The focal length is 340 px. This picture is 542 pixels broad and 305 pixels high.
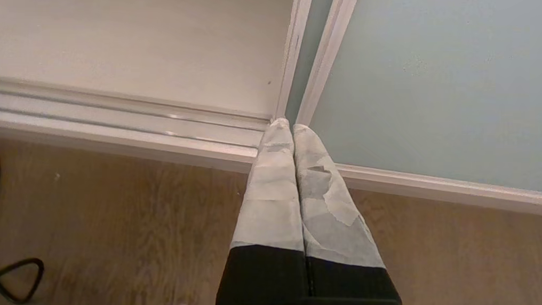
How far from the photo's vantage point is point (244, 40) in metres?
0.814

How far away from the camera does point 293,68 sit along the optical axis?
0.494 meters

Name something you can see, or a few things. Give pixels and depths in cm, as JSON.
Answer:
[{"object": "floor track", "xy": [92, 116], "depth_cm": 71.6}]

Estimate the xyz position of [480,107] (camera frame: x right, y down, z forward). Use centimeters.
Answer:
(31.9, -6.9, 53.2)

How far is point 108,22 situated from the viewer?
801 mm

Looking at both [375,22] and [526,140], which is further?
[526,140]

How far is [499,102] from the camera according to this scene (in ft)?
1.710

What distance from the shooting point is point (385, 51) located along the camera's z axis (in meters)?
0.438

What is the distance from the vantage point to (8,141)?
725 millimetres

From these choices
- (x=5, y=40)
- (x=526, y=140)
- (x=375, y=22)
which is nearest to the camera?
(x=375, y=22)

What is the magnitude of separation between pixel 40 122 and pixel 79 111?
8.2 cm

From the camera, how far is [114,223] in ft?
2.233

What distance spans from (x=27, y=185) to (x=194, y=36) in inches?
19.20

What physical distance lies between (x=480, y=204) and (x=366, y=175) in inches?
10.78

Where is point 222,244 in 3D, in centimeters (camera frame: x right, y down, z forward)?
(-9.5, 17.8, 66.6)

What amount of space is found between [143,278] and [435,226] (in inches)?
24.20

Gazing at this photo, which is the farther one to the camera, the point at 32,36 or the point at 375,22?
the point at 32,36

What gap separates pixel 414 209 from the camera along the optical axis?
2.528 ft
